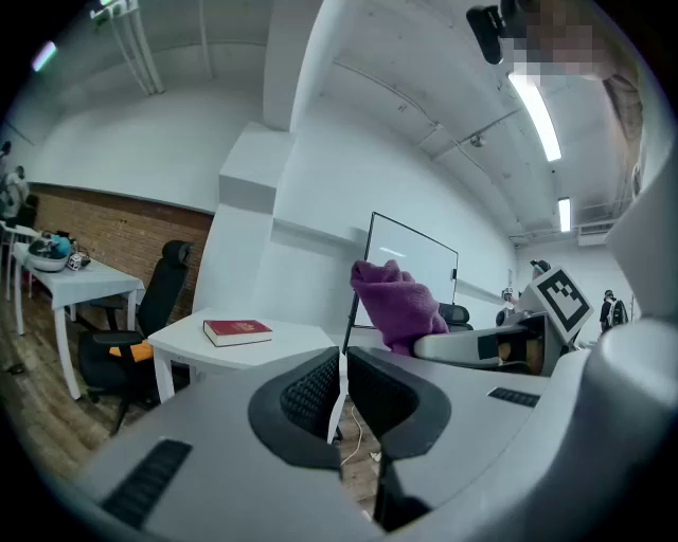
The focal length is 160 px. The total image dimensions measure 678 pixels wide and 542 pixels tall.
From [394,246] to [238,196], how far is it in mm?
1205

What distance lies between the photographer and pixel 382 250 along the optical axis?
1.204m

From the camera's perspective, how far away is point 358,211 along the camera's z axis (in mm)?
1319

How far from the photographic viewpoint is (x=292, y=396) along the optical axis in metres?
0.057

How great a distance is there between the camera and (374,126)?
4.836ft

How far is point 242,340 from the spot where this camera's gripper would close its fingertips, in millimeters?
650

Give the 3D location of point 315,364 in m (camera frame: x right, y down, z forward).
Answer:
(-0.013, 0.051, 0.077)

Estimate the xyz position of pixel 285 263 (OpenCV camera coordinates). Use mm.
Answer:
(-426, -49, 1232)

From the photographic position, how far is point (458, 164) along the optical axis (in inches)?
68.76

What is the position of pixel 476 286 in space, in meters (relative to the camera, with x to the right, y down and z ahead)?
(2.093, 0.264, 1.998)

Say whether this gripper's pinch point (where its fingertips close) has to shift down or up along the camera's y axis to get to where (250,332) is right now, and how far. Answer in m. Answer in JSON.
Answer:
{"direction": "down", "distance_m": 0.217}

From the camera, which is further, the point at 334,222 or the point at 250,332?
the point at 334,222

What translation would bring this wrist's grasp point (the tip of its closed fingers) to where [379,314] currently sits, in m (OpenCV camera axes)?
(0.031, -0.009, 0.039)

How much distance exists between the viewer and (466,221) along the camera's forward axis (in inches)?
78.37

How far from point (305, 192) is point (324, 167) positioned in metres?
0.309

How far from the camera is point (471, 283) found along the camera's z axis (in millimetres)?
1942

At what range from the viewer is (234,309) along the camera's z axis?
3.050 ft

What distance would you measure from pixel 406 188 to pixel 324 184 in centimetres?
92.4

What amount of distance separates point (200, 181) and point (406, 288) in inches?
59.28

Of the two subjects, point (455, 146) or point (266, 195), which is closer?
point (266, 195)

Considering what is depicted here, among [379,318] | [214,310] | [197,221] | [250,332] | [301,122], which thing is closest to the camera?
[379,318]

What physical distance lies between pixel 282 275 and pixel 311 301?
0.317m

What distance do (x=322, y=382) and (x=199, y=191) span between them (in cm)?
146.3

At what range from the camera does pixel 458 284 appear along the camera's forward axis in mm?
1888

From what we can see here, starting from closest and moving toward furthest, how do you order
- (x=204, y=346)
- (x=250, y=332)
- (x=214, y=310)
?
(x=204, y=346)
(x=250, y=332)
(x=214, y=310)

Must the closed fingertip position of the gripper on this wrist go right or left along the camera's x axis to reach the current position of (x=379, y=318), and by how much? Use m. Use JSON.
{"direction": "right", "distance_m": 0.032}

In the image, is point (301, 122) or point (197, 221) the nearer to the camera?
point (197, 221)
